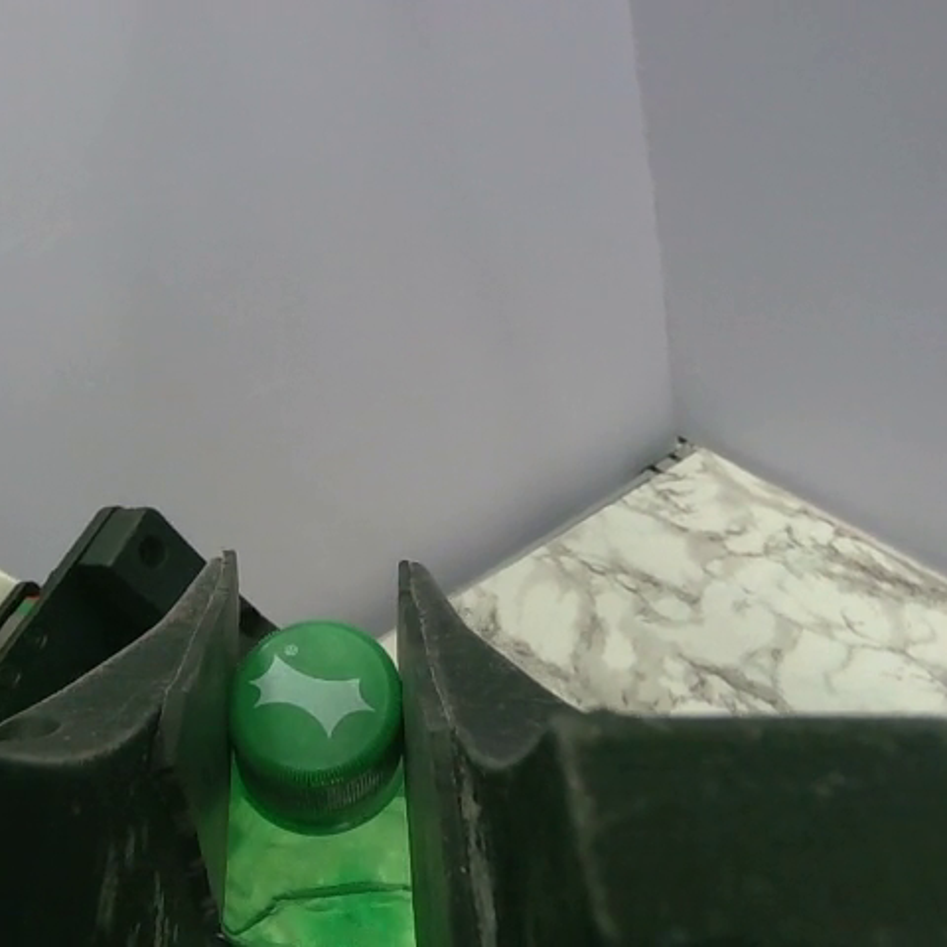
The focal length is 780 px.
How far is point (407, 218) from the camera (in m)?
0.66
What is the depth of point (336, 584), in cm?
81.3
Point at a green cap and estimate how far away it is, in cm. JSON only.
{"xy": [318, 695], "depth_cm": 11.3}
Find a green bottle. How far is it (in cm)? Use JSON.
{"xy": [318, 817], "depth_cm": 11.2}
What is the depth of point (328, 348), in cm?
68.4
